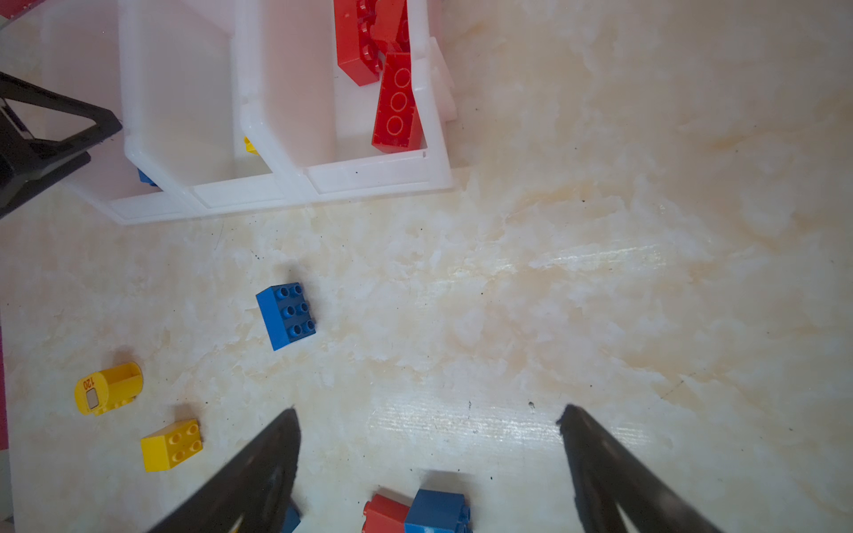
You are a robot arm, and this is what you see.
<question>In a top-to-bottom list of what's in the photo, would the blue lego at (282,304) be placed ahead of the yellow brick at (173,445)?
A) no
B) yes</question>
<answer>B</answer>
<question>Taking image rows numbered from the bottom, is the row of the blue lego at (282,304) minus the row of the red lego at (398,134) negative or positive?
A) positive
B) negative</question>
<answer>B</answer>
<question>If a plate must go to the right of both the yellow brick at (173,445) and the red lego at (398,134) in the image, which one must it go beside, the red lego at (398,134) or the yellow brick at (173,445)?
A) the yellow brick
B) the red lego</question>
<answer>B</answer>
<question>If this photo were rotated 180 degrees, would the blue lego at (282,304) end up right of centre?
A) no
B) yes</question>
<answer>B</answer>
